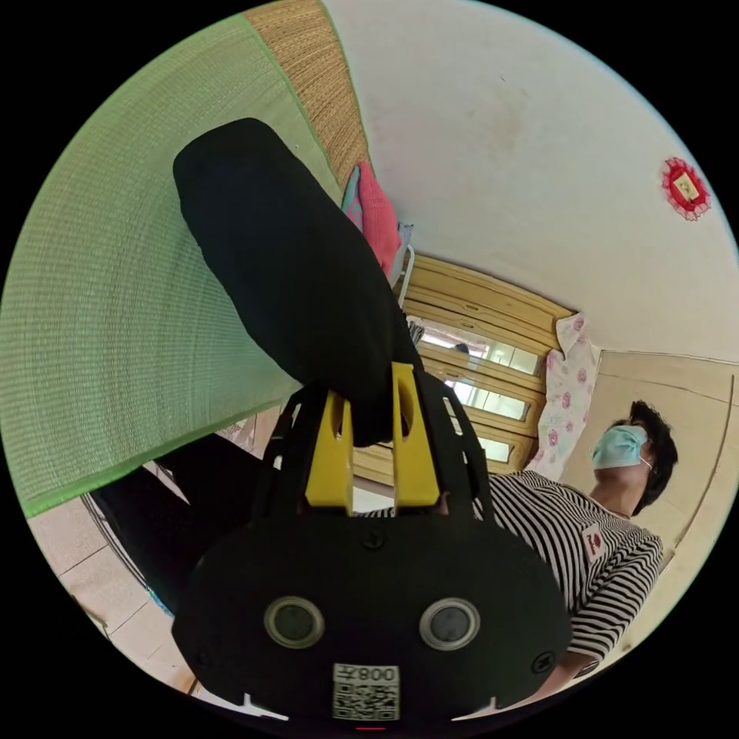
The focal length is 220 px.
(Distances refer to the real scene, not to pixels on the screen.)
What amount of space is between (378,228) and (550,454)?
6.022 feet

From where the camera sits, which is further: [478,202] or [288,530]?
[478,202]

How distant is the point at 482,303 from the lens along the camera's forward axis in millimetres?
1363

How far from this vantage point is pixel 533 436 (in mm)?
1417

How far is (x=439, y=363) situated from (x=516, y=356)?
0.600 metres

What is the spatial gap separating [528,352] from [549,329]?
0.258m

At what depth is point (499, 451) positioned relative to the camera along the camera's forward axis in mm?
1520

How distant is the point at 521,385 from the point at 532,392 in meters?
0.116

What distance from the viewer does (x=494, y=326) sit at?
137.4 cm

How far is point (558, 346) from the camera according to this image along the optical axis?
4.209 feet

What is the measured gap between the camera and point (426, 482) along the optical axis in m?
0.067

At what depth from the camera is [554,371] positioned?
1282mm

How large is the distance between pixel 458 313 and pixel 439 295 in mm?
177

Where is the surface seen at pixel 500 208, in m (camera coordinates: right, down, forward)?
(0.547, -0.721, 0.658)

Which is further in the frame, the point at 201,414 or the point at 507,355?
the point at 507,355

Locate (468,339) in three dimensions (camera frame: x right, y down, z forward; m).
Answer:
(0.677, -0.271, 1.434)

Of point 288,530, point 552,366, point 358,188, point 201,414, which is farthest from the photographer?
point 552,366

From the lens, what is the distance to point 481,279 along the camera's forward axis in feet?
4.420

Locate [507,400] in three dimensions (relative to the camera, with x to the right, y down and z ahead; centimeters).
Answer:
(103.6, 17.8, 147.2)

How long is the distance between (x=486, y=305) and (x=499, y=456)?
46.53 inches

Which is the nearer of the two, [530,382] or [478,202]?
[478,202]

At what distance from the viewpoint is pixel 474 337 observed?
4.674 feet

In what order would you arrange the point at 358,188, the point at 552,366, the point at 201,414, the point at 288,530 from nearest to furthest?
1. the point at 288,530
2. the point at 201,414
3. the point at 358,188
4. the point at 552,366
